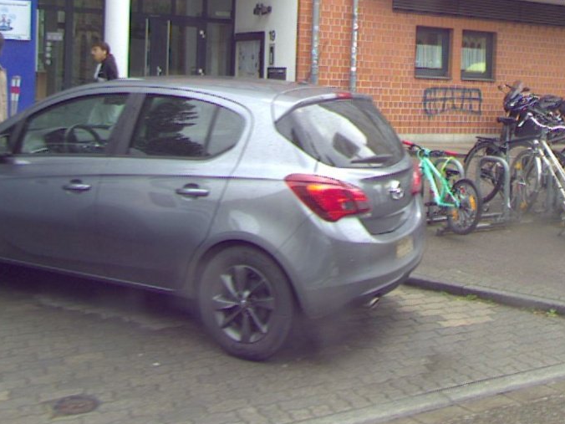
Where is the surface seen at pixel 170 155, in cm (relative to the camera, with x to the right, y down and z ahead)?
(-65, -32, 482)

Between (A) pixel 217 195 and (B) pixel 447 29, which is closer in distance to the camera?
(A) pixel 217 195

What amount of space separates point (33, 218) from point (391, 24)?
12.1 meters

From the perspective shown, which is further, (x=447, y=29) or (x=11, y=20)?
(x=447, y=29)

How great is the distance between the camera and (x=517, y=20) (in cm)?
1786

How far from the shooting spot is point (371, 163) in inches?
190

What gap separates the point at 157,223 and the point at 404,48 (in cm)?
1250

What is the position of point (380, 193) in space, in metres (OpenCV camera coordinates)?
(0.57, -0.10, 4.81)

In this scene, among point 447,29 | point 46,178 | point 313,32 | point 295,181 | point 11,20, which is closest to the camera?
point 295,181

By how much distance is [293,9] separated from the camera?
1511 centimetres

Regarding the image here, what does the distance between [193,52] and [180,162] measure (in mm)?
12926

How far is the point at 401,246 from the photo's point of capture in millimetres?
5110

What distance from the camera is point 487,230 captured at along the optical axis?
25.5ft

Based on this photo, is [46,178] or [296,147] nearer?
[296,147]

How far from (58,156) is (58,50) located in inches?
442

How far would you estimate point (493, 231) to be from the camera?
25.6 feet

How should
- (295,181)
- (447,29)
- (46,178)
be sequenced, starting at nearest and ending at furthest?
1. (295,181)
2. (46,178)
3. (447,29)

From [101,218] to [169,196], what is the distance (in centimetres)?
47

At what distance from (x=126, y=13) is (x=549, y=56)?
9.56 meters

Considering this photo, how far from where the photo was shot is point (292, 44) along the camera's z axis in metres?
15.3

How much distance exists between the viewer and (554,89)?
1880 cm

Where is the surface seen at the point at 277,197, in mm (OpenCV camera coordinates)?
(-25, -76, 4456)

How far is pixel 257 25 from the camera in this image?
53.9 ft
